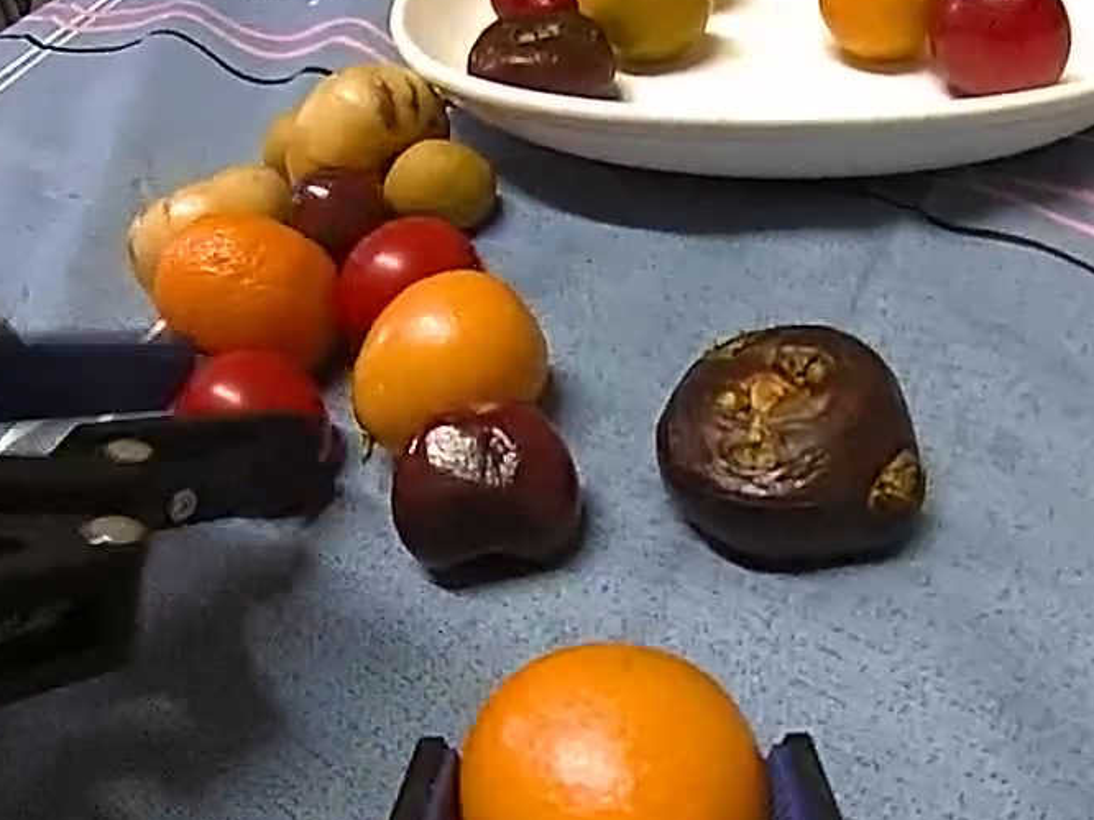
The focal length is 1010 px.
Rotating the image by a half turn, which half holds the dark brown fruit at column 784, row 441, right or left?
left
Should the operator aim the camera further right or left to push the plate at column 840, row 122 out of the frame sooner?
left
